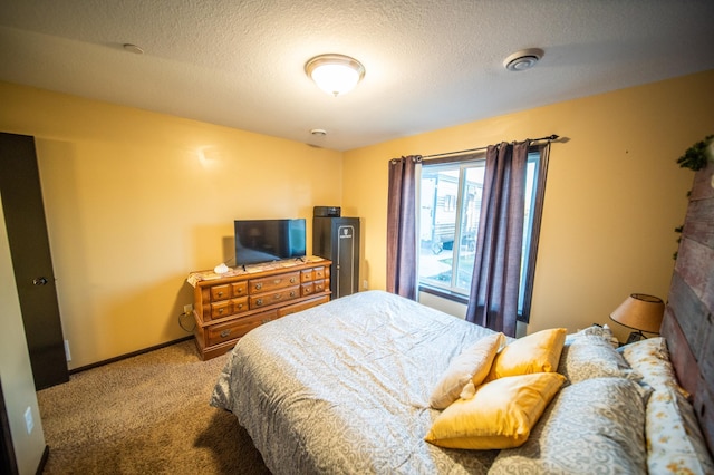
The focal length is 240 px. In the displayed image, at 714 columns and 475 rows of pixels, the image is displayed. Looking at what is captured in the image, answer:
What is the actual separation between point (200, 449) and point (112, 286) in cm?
183

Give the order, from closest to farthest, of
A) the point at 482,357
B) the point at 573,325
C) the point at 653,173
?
the point at 482,357
the point at 653,173
the point at 573,325

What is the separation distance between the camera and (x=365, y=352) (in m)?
1.54

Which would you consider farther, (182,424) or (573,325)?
(573,325)

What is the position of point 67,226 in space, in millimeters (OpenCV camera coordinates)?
(-2551, -93, 2125)

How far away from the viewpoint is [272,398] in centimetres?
125

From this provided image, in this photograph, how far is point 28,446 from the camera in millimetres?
1334

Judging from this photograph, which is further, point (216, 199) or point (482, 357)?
point (216, 199)

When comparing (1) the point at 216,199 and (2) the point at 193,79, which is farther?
(1) the point at 216,199

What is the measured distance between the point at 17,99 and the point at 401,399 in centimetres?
352

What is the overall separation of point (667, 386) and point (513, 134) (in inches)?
82.6

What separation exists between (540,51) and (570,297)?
1.89 metres

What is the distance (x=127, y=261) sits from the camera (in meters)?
2.42

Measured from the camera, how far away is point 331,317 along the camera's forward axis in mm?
1987

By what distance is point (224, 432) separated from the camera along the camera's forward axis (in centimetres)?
169

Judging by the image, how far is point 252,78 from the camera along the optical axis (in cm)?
175

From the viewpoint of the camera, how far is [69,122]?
2072 mm

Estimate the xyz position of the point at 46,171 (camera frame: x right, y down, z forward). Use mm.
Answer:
(-2600, -555, 2018)

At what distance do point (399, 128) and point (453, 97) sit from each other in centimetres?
87

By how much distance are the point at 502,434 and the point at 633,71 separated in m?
2.31

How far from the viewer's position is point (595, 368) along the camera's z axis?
1072 mm

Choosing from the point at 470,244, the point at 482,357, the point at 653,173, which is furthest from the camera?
the point at 470,244

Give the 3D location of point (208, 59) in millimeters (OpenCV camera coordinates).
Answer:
(-950, -1135, 1538)
